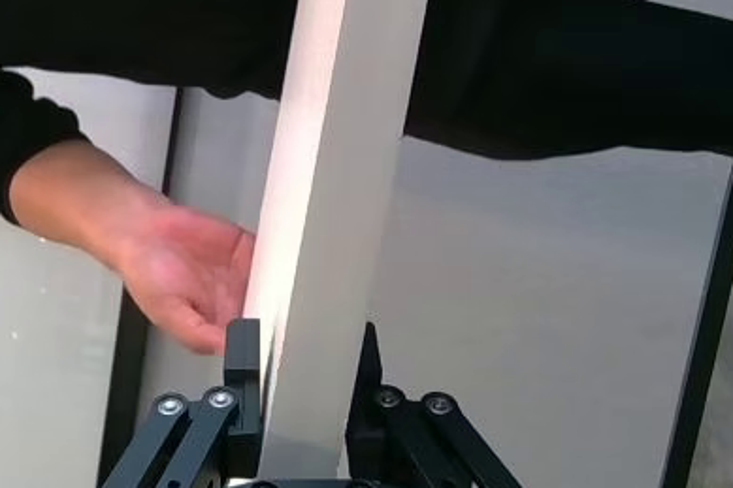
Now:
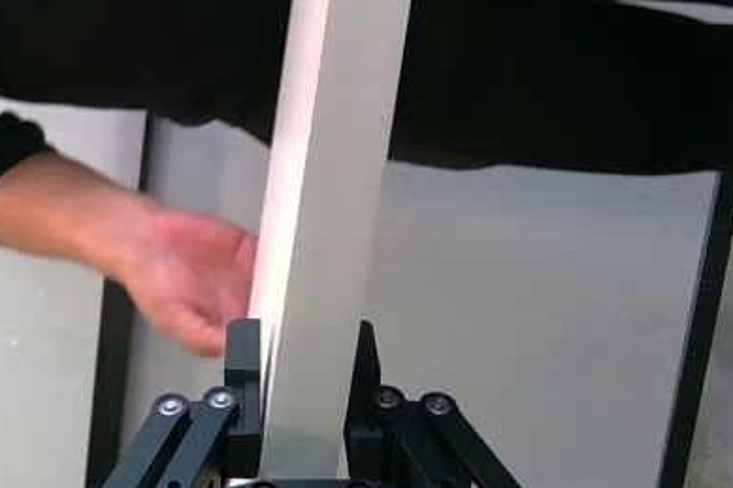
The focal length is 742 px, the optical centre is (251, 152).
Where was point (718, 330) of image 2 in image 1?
[724, 341]
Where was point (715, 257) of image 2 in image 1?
[722, 267]
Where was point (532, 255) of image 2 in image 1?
[544, 259]
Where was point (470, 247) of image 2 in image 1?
[483, 249]
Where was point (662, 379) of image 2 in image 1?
[667, 386]
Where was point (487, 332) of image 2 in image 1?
[497, 333]
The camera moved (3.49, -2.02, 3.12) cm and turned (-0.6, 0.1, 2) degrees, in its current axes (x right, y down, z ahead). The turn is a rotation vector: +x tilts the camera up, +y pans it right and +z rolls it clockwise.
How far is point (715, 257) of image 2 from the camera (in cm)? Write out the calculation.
Match in image 1: (722, 267)
Lens distortion: small
With the camera's turn undone = (722, 267) rotated by (0.6, -0.1, -2) degrees = (723, 243)
Parallax in y = 243 − 257 = -14 px
Pixels from centre = 243 − 152 = 91 px
Depth = (focal length × move down − pixels from centre × move ahead) / parallax = (742 × (-2.02) − 91 × 3.12) / (-14) = (-1498.84 − 283.92) / (-14) = -1782.76 / (-14) = 127.3 cm
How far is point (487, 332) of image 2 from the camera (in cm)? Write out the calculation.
Match in image 1: (497, 333)
Lens distortion: small
With the camera's turn undone = (497, 333) rotated by (0.6, -0.1, -2) degrees = (501, 316)
Parallax in y = 316 − 332 = -16 px
Pixels from centre = 316 − 152 = 164 px
Depth = (focal length × move down − pixels from centre × move ahead) / parallax = (742 × (-2.02) − 164 × 3.12) / (-16) = (-1498.84 − 511.68) / (-16) = -2010.52 / (-16) = 125.7 cm
